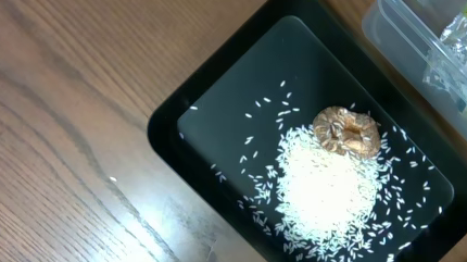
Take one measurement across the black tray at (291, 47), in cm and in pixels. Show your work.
Real size ≈ 19.7 cm
Opposite edges: (245, 237), (394, 88)
Size in the image = √((394 − 245)² + (237 − 88)²) = 211 px
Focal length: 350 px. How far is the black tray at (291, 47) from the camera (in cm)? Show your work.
Depth = focal length × real size / size in the image = 350 × 19.7 / 211 = 32.7 cm
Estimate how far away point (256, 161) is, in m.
0.337
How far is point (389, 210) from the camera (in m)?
0.352
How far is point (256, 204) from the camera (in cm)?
34.1
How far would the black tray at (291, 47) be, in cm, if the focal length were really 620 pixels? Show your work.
Depth = focal length × real size / size in the image = 620 × 19.7 / 211 = 57.9 cm
